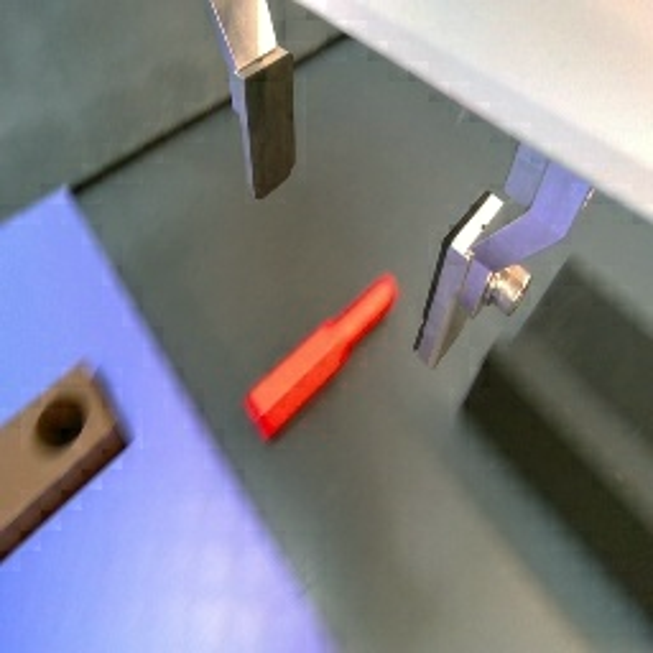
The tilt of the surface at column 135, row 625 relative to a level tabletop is 0°.
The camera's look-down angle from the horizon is 55°.
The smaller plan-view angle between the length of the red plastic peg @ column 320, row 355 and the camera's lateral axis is 44°.
